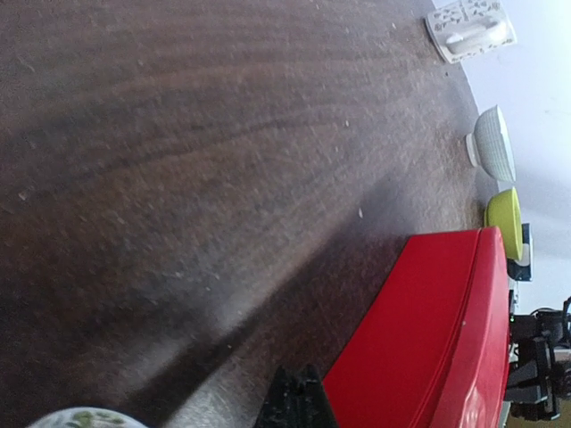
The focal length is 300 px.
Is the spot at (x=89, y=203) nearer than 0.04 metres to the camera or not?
nope

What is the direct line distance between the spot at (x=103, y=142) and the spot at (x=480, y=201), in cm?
Best guess: 45.1 centimetres.

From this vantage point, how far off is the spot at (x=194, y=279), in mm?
The camera is 99 millimetres from the spot at (x=194, y=279).

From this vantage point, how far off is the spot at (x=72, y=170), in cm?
Estimated at 7.4 centimetres.

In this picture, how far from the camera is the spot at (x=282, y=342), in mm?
Around 120 millimetres.

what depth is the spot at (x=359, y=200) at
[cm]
Maybe 16.8 centimetres.

